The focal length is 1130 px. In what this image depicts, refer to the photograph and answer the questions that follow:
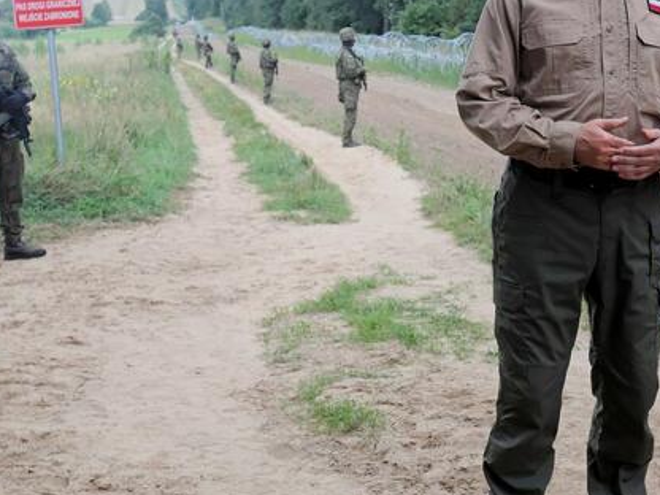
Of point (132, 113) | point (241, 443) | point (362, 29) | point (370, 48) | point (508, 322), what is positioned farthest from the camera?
point (362, 29)

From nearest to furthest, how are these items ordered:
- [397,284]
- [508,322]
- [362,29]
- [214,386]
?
1. [508,322]
2. [214,386]
3. [397,284]
4. [362,29]

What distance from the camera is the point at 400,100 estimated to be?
26.7 m

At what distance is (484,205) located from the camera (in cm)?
1083

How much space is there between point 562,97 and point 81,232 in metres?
9.02

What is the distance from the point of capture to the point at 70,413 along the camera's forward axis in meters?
5.80

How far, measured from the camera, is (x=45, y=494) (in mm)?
4664

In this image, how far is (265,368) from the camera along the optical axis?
6543 millimetres

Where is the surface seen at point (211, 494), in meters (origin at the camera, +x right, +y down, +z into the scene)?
(-0.47, 0.99, 4.62)

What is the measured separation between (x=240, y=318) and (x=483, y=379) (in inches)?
94.4

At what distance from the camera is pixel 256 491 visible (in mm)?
4648

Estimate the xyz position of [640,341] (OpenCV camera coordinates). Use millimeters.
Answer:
(918, 279, 3346)

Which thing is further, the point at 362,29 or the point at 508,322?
the point at 362,29

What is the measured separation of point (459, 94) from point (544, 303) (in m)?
0.65

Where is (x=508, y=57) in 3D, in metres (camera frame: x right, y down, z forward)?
(0.51, -0.55, 3.23)

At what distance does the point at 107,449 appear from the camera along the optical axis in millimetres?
5215

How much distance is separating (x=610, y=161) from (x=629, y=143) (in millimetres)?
77

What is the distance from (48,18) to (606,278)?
43.7 feet

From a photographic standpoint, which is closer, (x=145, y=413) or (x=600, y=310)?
(x=600, y=310)

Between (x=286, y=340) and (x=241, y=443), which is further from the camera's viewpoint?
(x=286, y=340)

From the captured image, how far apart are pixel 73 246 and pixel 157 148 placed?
274 inches

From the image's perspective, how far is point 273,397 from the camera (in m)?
5.97

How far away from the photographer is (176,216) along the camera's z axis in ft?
41.0
